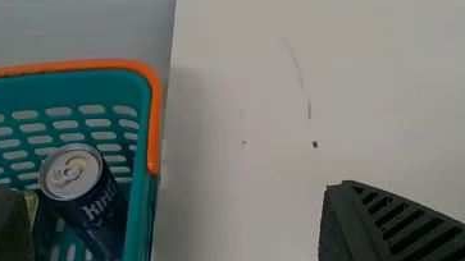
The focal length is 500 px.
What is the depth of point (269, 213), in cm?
38.1
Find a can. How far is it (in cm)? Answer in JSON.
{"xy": [76, 179], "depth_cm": 40.6}
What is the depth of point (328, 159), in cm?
40.0
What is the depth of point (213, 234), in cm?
37.8
